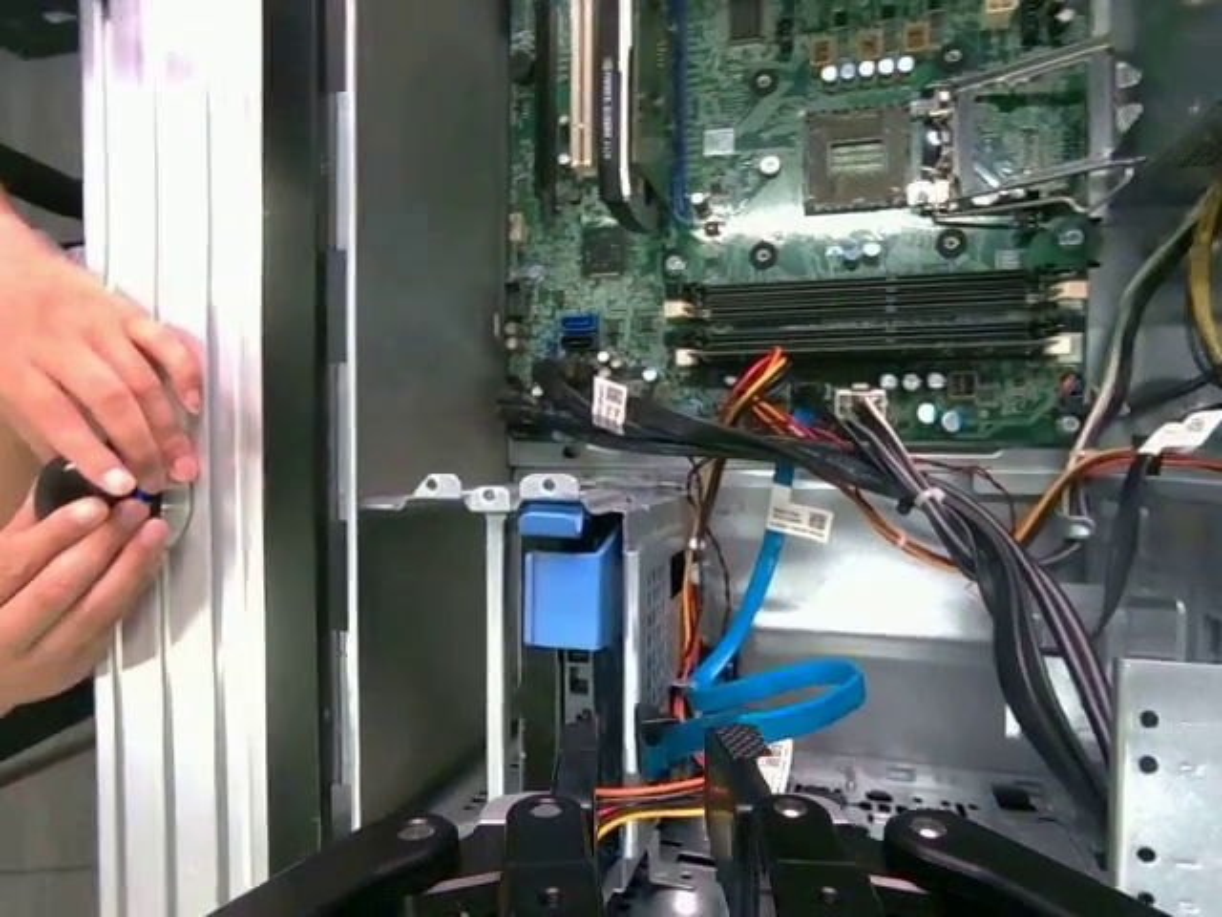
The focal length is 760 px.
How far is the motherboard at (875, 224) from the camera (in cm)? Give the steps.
True size ≈ 24.4 cm
Endpoints: (510, 224), (1095, 224)
Apparent size = 1095 - 510 = 585 px
Distance from the camera = focal length × true size / apparent size = 760 × 24.4 / 585 = 31.7 cm
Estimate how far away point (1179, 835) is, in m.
0.16
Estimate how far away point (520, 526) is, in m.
0.20
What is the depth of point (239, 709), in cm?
43.9
